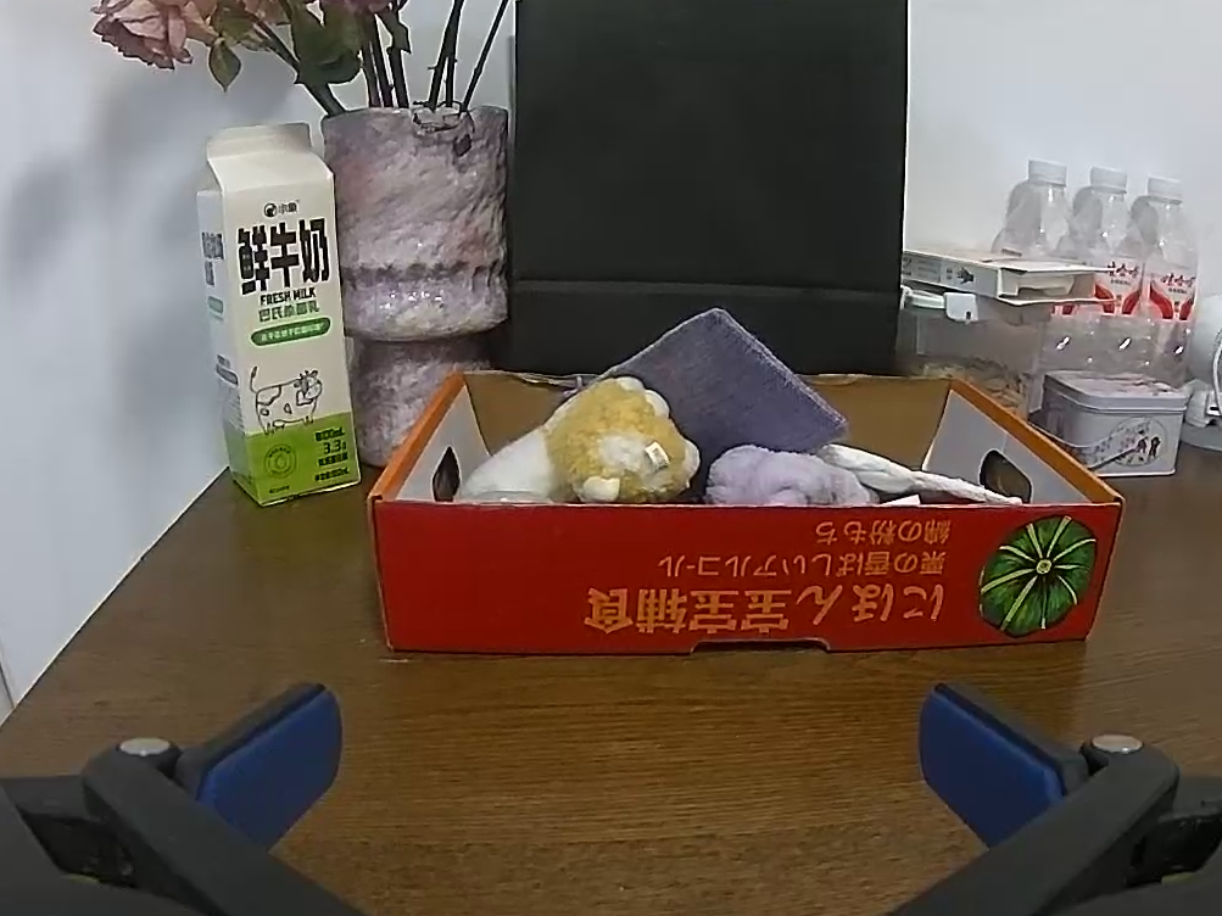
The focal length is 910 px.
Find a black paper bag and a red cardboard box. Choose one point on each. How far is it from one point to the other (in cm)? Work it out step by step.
Black paper bag: at (707, 141), depth ≈ 54.9 cm
Red cardboard box: at (680, 576), depth ≈ 36.9 cm
Difference in the image plane ≈ 25.3 cm
Depth difference = 54.9 − 36.9 = 18.0 cm
Straight-line distance = √(difference in the image plane² + depth difference²) = √(25.3² + 18.0²) = 31.0 cm
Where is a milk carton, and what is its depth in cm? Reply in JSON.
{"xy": [267, 202], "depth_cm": 49.0}
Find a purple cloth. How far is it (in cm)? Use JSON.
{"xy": [727, 389], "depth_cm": 44.2}
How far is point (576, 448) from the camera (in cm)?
41.0
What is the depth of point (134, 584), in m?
0.43
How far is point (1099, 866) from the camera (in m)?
0.07
